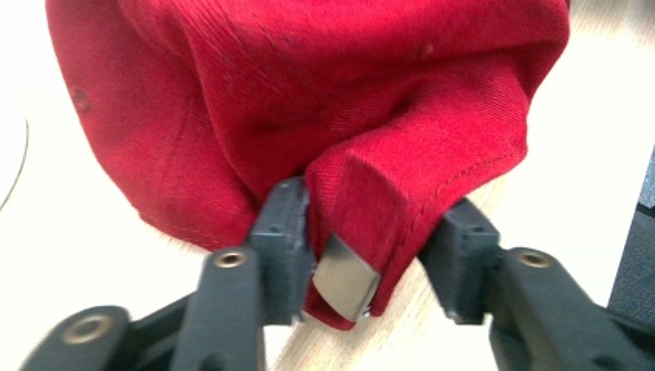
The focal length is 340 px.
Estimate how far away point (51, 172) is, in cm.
14.0
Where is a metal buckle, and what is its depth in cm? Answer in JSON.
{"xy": [345, 277], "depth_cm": 8.6}
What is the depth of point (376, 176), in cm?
7.7
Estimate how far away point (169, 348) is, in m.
0.061
